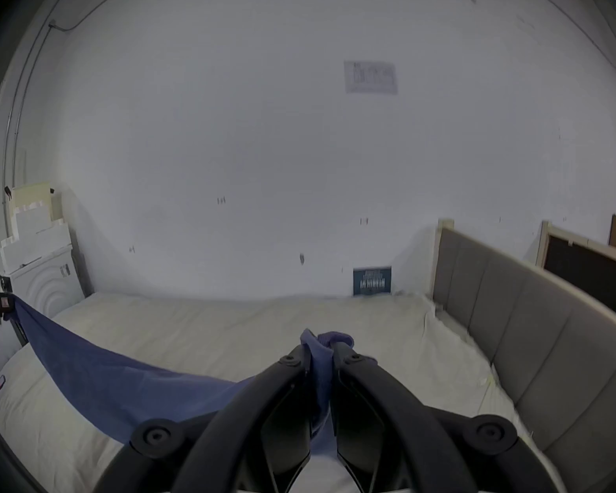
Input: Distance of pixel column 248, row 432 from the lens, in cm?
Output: 4.5 centimetres.
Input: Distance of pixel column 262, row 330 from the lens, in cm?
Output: 75.4 centimetres.
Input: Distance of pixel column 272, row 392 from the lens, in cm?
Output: 6.3 centimetres.
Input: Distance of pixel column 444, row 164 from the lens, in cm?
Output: 81.1 centimetres.
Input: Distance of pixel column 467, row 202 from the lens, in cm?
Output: 84.3 centimetres.
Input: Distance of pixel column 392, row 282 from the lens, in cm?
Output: 97.2 centimetres.
